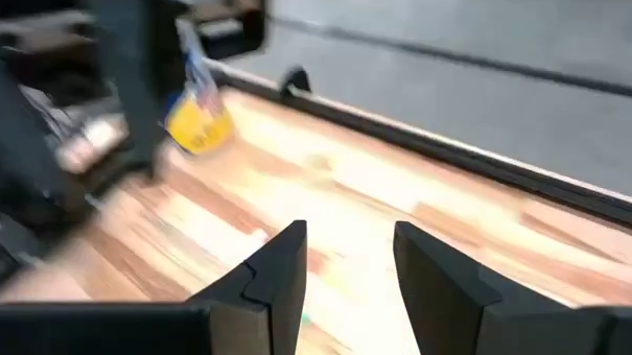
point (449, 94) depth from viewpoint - 71.8 inches
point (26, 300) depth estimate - 18.1 inches
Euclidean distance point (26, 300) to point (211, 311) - 23.2 inches
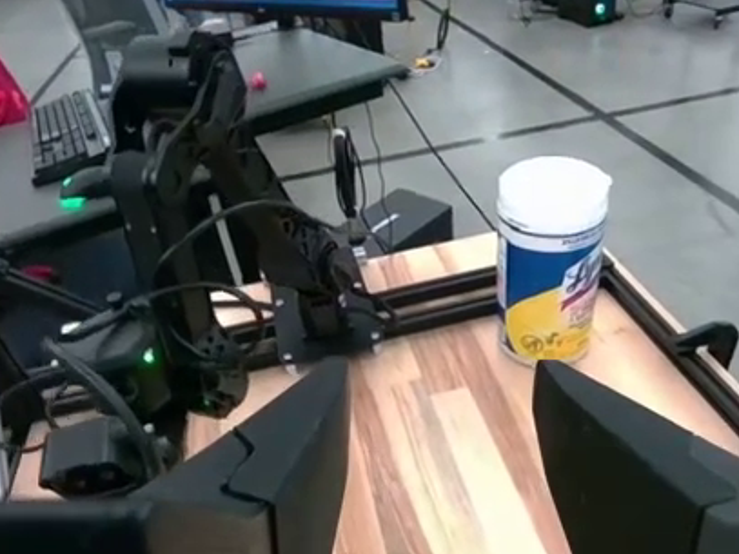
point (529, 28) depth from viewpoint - 192.8 inches
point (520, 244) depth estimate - 22.8 inches
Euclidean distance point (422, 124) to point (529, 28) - 81.2 inches
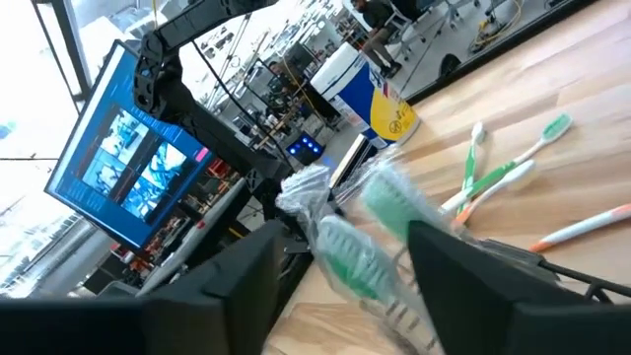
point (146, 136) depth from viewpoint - 41.4 inches
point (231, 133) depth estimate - 22.6 inches
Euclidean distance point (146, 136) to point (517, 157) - 41.6 inches
